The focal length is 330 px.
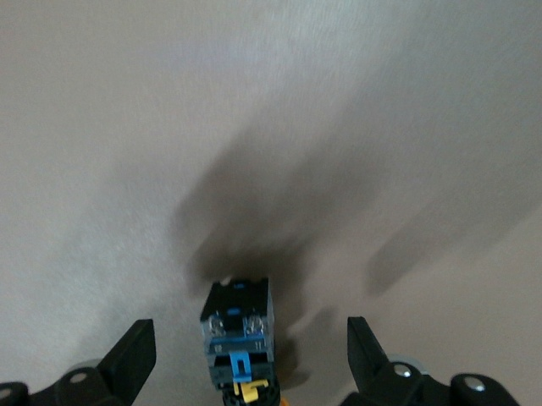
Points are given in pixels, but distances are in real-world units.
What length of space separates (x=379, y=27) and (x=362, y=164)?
2.33 inches

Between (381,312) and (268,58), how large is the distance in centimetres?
14.0

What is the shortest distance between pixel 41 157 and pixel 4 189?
2.7 cm

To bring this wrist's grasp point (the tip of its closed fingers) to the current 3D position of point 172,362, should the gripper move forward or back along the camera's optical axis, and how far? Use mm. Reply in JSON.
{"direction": "forward", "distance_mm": 23}

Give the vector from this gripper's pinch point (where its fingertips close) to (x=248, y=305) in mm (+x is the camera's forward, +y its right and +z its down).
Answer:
(-17, 0, -14)

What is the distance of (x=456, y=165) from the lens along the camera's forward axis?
154mm

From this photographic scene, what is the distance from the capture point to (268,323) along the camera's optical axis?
0.143 metres

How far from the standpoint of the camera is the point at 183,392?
0.632 ft

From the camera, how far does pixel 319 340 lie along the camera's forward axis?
0.181 m

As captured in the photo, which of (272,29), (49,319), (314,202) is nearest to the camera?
(272,29)

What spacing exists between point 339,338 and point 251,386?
5.8 centimetres

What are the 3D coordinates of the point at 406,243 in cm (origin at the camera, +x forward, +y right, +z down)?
(16.5, 6.8, 2.0)

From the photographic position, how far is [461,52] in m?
0.141

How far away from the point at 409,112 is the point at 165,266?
0.464ft

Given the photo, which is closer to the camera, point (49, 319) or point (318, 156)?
point (318, 156)

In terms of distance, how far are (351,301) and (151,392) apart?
13.1 cm

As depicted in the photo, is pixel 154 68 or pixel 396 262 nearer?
pixel 154 68

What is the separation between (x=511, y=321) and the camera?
0.176m

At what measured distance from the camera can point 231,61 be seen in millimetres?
144

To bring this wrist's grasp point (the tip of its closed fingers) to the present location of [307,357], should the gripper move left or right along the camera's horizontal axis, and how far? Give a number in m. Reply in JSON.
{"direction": "right", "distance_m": 0.031}

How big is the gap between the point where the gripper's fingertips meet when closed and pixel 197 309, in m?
0.033

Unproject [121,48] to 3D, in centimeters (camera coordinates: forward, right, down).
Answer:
(14.3, -6.7, -6.9)

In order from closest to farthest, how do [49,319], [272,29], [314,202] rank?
[272,29]
[314,202]
[49,319]

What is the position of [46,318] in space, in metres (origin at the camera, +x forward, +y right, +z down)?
(0.181, -0.126, 0.064)

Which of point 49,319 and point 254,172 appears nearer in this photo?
point 254,172

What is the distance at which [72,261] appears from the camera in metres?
0.171

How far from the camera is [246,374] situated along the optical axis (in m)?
0.145
